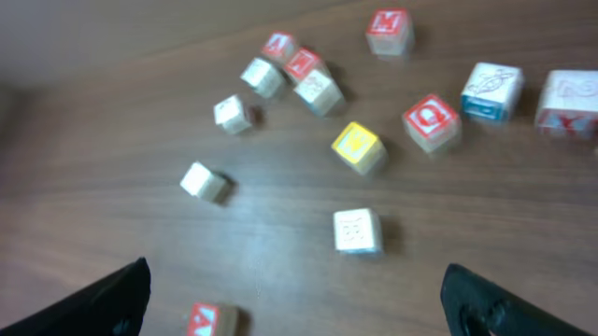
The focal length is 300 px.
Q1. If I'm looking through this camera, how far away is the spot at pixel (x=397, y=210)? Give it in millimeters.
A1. around 252mm

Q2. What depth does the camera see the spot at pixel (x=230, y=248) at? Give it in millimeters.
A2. around 313mm

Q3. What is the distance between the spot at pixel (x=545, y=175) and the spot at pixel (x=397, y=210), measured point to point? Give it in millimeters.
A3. around 106mm

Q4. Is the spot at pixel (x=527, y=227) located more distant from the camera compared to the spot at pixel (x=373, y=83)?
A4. no

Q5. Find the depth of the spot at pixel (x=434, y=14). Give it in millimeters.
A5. around 303mm

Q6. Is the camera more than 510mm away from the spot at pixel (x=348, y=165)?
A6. no

